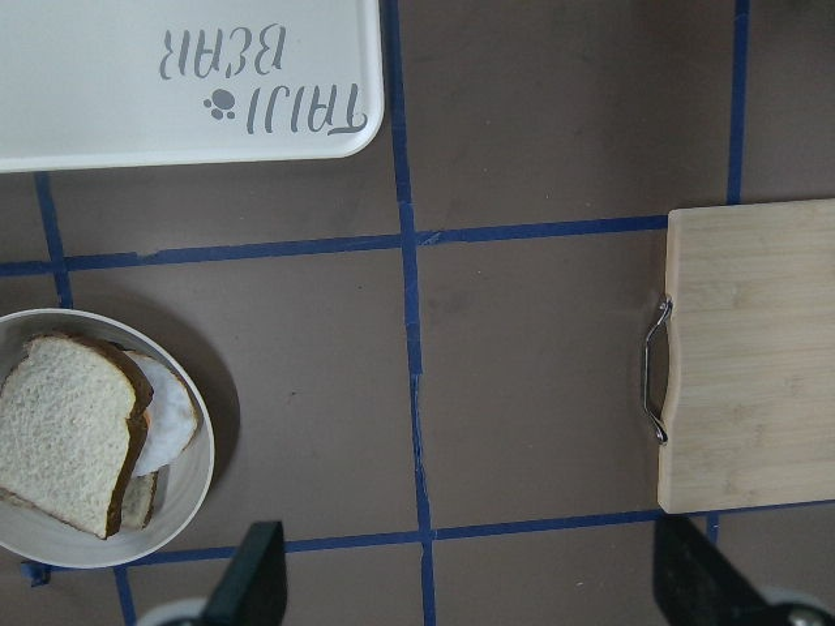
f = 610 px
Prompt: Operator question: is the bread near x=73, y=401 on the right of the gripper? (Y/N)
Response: N.

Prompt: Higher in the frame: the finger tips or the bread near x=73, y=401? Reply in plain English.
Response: The bread near x=73, y=401 is higher in the frame.

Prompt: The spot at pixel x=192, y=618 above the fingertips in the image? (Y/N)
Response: N.

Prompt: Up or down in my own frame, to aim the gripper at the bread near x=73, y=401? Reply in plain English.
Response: In the tool frame, the vertical direction toward the bread near x=73, y=401 is down.

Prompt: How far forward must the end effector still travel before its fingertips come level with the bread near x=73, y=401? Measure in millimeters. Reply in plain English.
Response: In the pointing direction, the distance still to close between the jaws and the bread near x=73, y=401 is 238 millimeters.

